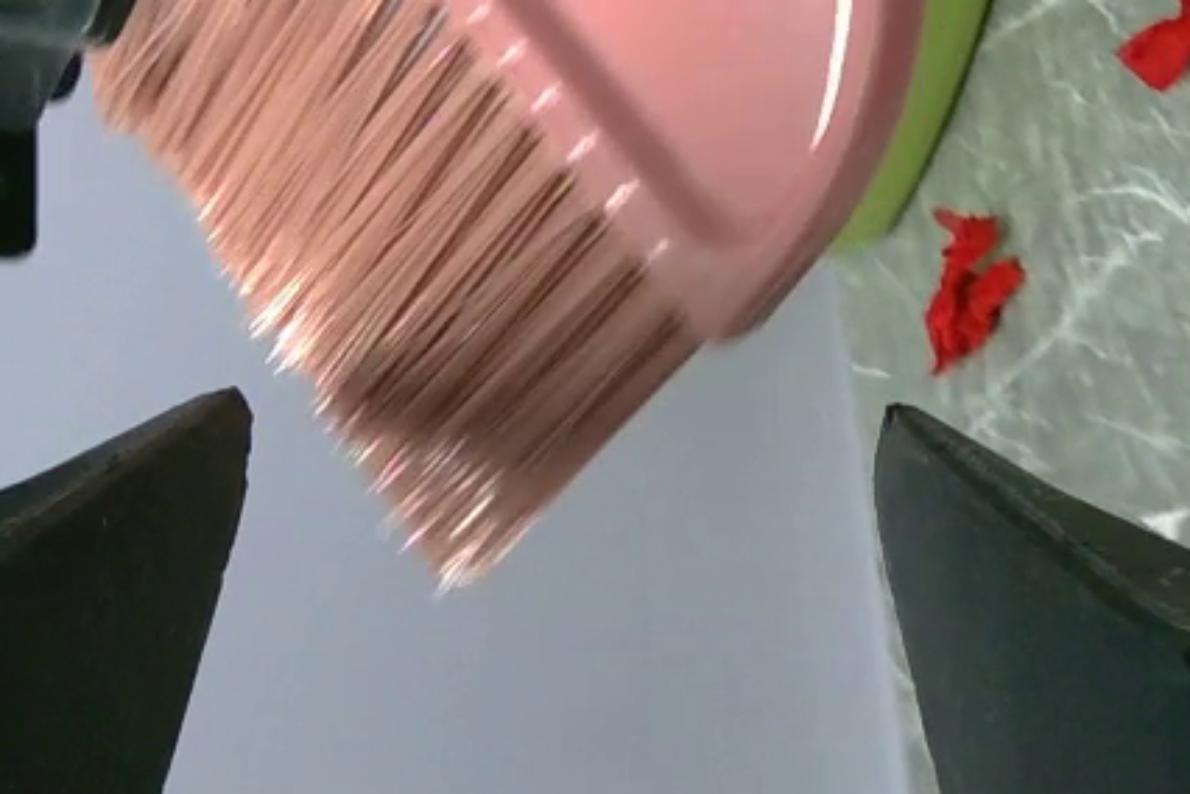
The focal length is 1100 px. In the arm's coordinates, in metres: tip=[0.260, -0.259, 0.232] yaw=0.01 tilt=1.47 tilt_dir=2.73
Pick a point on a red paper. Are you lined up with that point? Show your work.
Red paper: pixel (962, 314)
Going straight down, the gripper lands at: (559, 430)
Gap right in the picture ≈ -0.291 m (measured parallel to the ground, though from here the point appears right of the landing spot)
Gap up in the picture ≈ -0.140 m (measured parallel to the ground, though from here the point appears above the landing spot)
Picture right, in the arm's axes = (cos(yaw), sin(yaw)) = (cos(0.01), sin(0.01)) = (1.000, 0.010)
Picture up, in the arm's axes = (-sin(yaw), cos(yaw)) = (-0.010, 1.000)
Move = gap right × picture right + gap up × picture up = -0.291 × (1.000, 0.010) + (-0.140) × (-0.010, 1.000) = (-0.290, -0.143) m
New position = tip + move = (0.260, -0.259) + (-0.290, -0.143) = (-0.030, -0.402) m
Length of the move = √((-0.290)² + (-0.143)²) = 0.323 m
Lined up (within 0.02 m)? 0.323 ≥ 0.02, so no
